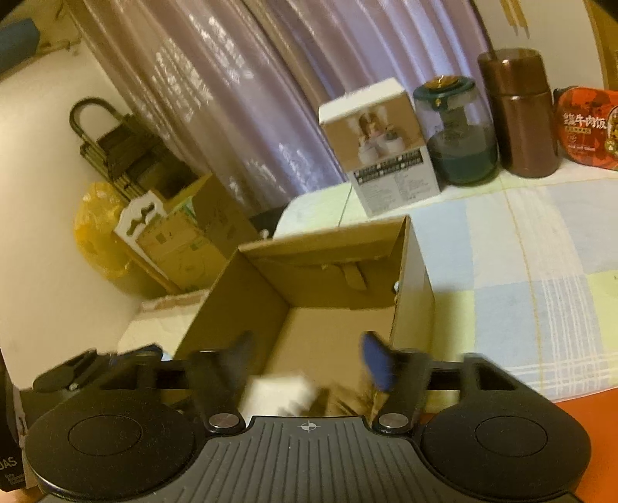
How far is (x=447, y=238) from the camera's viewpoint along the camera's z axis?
1.191ft

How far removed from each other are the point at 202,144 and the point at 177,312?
0.988 meters

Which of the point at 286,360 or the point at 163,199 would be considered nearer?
the point at 286,360

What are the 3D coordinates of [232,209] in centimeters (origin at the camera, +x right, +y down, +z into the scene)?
(-31.9, -24.7, 117.3)

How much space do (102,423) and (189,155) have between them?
1.884 meters

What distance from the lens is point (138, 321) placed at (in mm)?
1336

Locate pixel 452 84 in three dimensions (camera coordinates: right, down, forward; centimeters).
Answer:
(20.8, -26.3, 31.6)

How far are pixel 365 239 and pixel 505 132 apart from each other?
31.6cm

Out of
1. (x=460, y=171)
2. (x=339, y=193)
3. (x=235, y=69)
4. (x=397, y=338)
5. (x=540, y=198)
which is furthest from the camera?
(x=235, y=69)

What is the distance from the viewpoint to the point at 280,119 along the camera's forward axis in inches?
52.66

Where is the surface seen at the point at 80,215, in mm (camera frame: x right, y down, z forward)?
(-1130, -260, 1095)

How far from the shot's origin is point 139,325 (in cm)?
130.4

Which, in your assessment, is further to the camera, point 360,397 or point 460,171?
point 460,171

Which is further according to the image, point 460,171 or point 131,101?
point 131,101

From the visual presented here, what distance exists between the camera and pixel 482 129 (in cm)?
33.9

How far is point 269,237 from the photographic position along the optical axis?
4.892 feet

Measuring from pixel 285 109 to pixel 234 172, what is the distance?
52.2 centimetres

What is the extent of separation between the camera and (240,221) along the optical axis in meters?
1.209

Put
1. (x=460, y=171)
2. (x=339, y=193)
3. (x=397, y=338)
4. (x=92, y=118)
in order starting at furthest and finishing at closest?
(x=92, y=118), (x=339, y=193), (x=460, y=171), (x=397, y=338)

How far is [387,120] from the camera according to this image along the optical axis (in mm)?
355

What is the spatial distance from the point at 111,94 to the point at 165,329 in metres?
1.568

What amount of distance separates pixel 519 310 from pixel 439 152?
0.262 meters

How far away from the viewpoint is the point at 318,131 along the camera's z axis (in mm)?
1337
